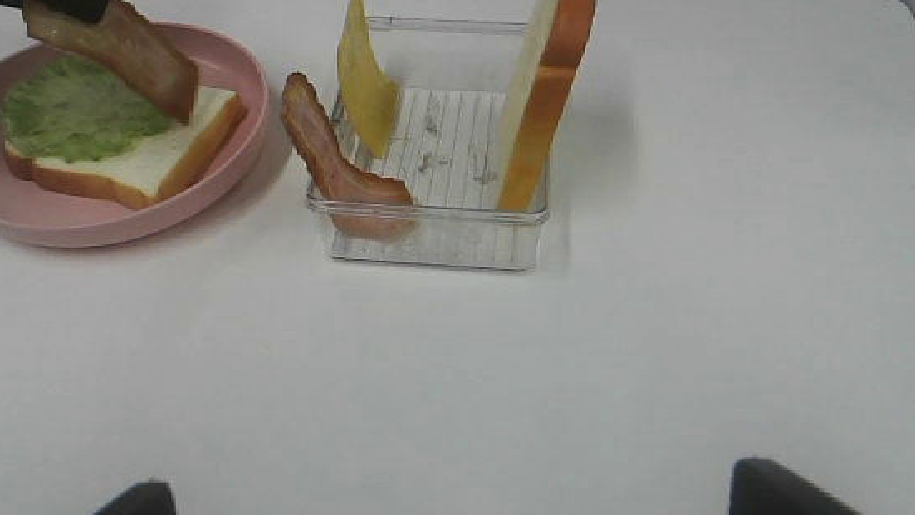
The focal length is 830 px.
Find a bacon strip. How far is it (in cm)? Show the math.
Pixel: (122, 42)
Edges: (103, 64), (134, 11)
Apparent size = sqrt((134 - 103)^2 + (64 - 11)^2) = 61 px
Actual size ≈ 3.5 cm
Depth = focal length * actual size / apparent size = 830 * 3.5 / 61 = 47.6 cm
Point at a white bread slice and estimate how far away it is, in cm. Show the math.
Pixel: (163, 163)
Edges: (40, 184), (232, 130)
Apparent size = sqrt((232 - 40)^2 + (184 - 130)^2) = 199 px
Actual size ≈ 12.1 cm
Depth = focal length * actual size / apparent size = 830 * 12.1 / 199 = 50.5 cm
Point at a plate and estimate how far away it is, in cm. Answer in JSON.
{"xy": [27, 213], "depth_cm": 51.0}
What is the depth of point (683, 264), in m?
0.483
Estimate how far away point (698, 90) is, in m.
0.589
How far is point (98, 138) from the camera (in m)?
0.517
